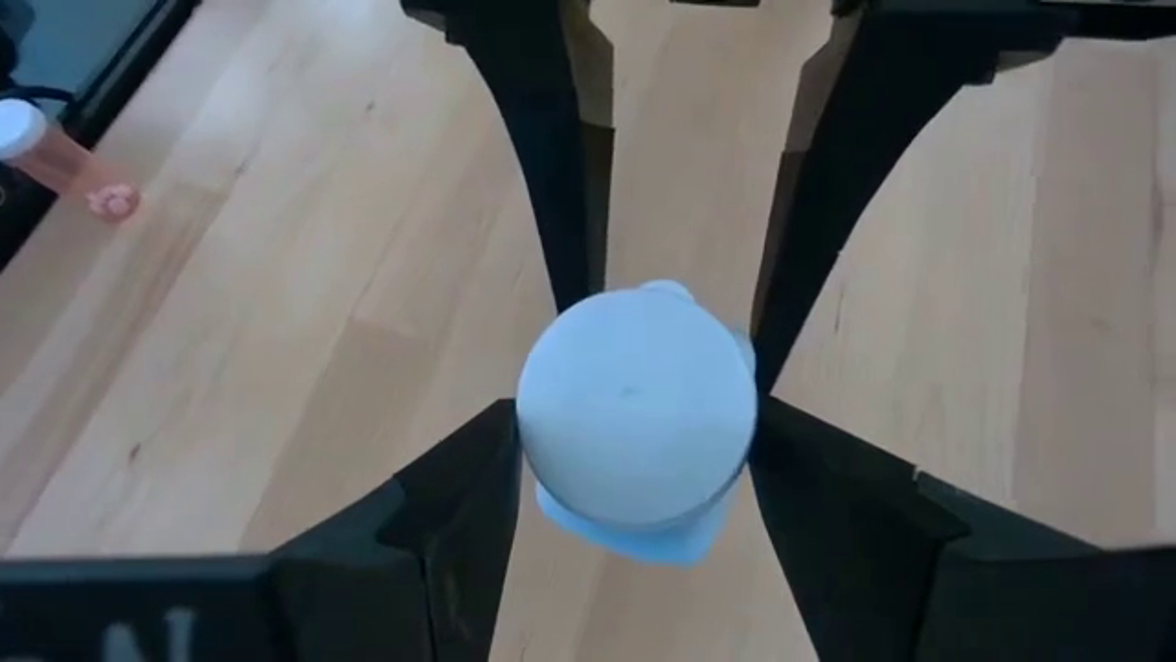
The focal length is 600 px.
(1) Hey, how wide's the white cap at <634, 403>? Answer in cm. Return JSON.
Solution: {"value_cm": 3.8}
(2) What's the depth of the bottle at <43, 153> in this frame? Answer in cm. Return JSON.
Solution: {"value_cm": 25.8}
